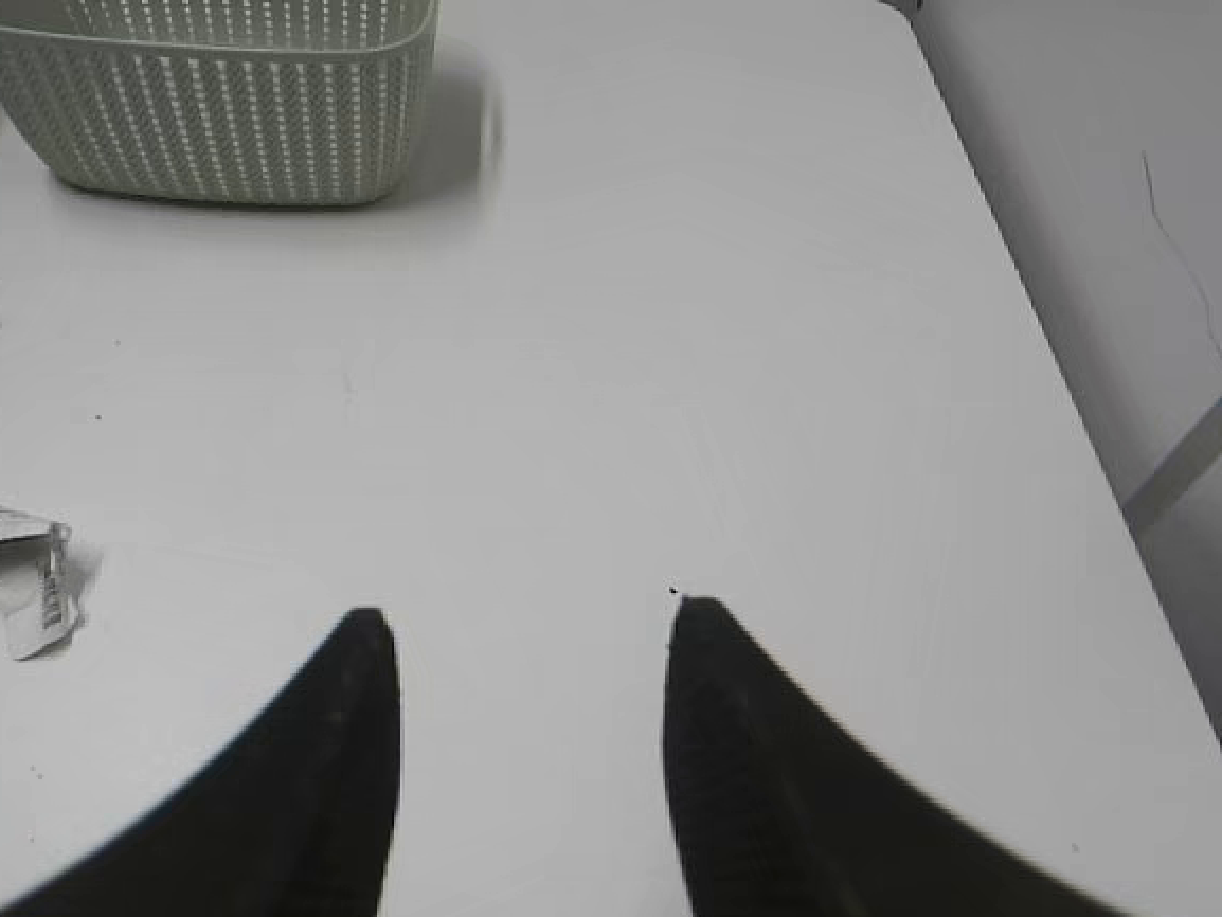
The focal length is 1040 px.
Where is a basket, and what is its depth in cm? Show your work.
Position in the image: (204, 96)
Endpoints: (1, 103), (424, 103)
Apparent span = 424 − 1 = 423 px
Real span ≈ 18.6 cm
Depth = focal length × real span ÷ apparent span = 1040 × 18.6 ÷ 423 = 45.7 cm
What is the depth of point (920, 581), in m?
0.405
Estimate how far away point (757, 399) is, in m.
0.457
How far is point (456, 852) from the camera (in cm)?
33.1
